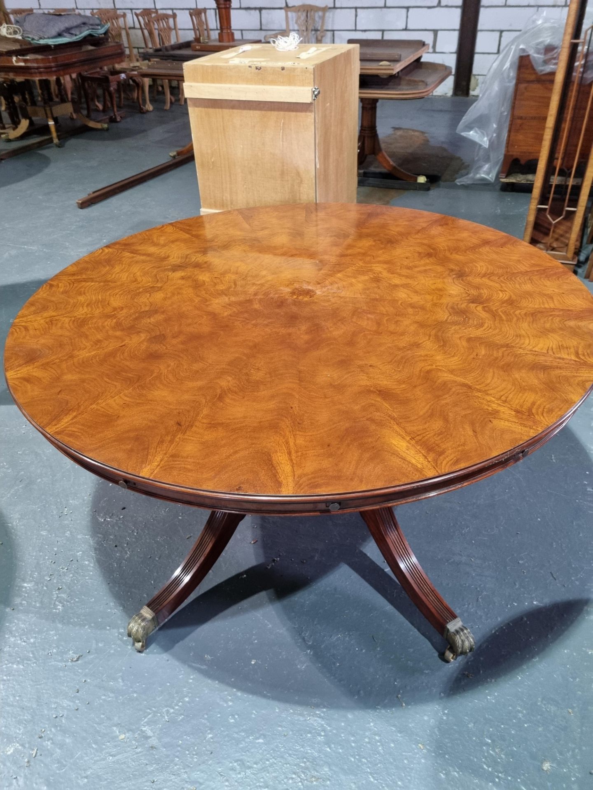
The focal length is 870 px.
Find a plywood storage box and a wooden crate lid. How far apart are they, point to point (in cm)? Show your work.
Plywood storage box: at (275, 125), depth ≈ 312.8 cm
Wooden crate lid: at (262, 64), depth ≈ 303.5 cm
Offset in the image plane ≈ 18.9 cm
Depth offset = 312.8 − 303.5 = 9.3 cm
Total distance = √(offset in the image plane² + depth offset²) = √(18.9² + 9.3²) = 21.1 cm
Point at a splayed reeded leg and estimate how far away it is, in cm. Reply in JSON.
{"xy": [417, 582], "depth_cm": 245.5}
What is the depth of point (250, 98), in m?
3.07
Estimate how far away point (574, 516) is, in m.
2.76
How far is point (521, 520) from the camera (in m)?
2.77
